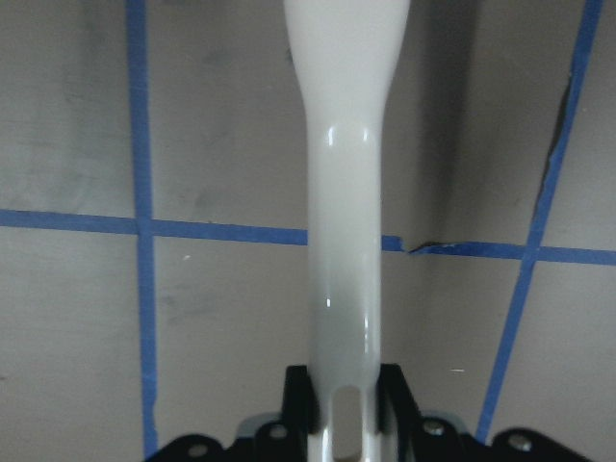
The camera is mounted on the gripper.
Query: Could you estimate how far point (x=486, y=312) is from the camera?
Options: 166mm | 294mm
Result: 294mm
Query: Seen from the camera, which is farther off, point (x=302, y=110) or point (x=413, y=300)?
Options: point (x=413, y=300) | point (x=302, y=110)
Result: point (x=413, y=300)
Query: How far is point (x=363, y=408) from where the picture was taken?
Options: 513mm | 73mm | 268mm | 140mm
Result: 140mm
